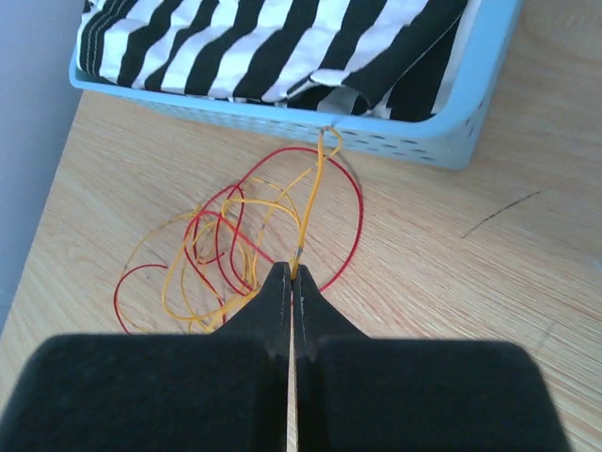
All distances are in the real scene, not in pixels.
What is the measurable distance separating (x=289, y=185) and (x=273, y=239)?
0.126 feet

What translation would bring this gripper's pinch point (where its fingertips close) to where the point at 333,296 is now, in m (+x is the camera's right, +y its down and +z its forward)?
(0.024, 0.024, 0.078)

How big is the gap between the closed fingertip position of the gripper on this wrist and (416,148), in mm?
77

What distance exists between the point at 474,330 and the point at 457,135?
3.96 inches

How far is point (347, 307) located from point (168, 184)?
0.199 metres

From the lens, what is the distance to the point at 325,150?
24.0 cm

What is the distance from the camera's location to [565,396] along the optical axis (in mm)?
160

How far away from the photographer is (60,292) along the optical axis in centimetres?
40.7

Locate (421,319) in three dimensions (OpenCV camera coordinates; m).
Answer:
(0.064, 0.049, 0.197)

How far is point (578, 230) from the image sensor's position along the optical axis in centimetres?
16.5

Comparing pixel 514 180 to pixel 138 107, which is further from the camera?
pixel 138 107

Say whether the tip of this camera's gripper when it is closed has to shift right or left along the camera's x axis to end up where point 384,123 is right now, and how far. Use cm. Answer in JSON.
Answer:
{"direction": "right", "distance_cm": 3.5}

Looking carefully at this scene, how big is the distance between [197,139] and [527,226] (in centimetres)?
25.1

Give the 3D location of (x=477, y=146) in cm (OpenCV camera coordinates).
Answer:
(9.1, -4.3, 19.1)

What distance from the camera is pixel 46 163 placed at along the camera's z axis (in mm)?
492

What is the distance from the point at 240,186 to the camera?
27.9cm

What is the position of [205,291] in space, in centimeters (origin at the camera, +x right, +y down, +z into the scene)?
(-7.5, 4.9, 28.5)

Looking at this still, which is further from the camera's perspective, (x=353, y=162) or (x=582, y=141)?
(x=353, y=162)

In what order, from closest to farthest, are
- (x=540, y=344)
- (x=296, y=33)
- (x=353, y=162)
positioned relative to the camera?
(x=540, y=344) → (x=296, y=33) → (x=353, y=162)

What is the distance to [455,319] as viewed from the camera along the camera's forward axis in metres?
0.188

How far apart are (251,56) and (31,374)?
7.45 inches

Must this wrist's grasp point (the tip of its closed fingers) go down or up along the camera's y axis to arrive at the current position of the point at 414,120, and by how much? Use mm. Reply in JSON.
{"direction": "up", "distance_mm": 60}

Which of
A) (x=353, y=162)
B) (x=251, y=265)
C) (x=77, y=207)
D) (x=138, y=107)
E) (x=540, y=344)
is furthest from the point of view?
(x=77, y=207)

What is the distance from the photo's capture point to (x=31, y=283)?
449 millimetres

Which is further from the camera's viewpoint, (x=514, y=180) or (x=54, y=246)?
(x=54, y=246)

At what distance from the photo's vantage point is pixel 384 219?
21.5 centimetres

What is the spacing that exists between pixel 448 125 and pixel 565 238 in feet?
0.311
